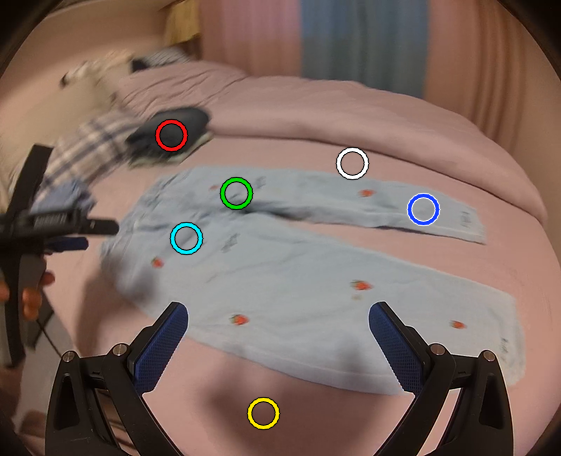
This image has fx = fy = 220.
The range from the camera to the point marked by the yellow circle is one hundred fifty millimetres.
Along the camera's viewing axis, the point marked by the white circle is four hundred sixty-three millimetres out.
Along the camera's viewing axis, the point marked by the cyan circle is three hundred eighteen millimetres out.
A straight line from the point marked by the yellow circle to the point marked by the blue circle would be three hundred eighty-seven millimetres long.
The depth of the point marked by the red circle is four hundred seventy-eight millimetres.
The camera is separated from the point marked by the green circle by three hundred sixty-four millimetres.
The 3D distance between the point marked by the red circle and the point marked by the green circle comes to three hundred seven millimetres.
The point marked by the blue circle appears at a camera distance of three hundred twenty-six millimetres.
